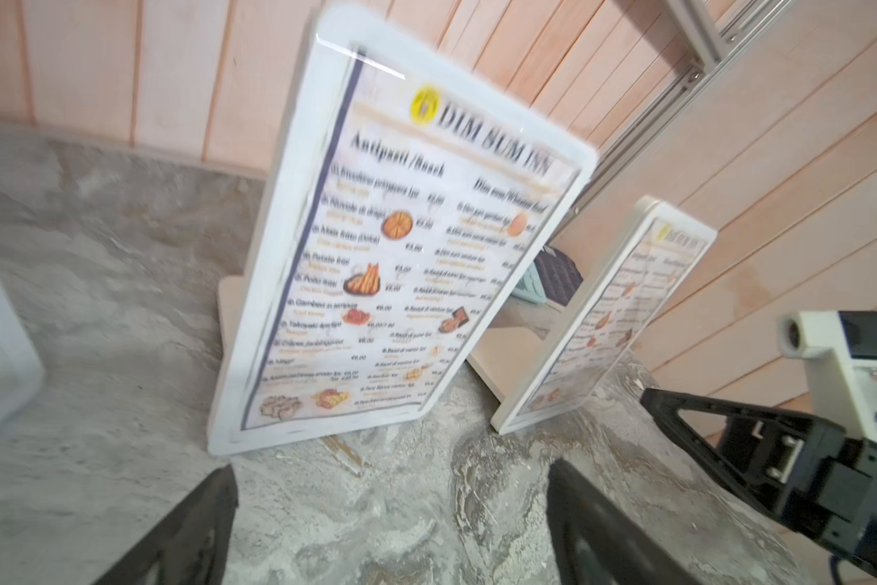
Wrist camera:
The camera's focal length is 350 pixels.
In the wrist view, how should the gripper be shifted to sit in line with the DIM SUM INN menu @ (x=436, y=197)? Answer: Right: 21 millimetres; up: 46 millimetres.
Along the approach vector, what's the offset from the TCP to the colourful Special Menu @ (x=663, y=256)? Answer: 202 millimetres.
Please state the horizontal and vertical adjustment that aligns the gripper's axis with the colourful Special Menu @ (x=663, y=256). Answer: Right: 223 millimetres; down: 27 millimetres.
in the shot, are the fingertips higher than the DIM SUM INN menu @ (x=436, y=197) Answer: No.
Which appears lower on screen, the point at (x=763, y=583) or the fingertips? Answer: The point at (x=763, y=583).
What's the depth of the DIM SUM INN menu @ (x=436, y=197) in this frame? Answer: 160 millimetres.
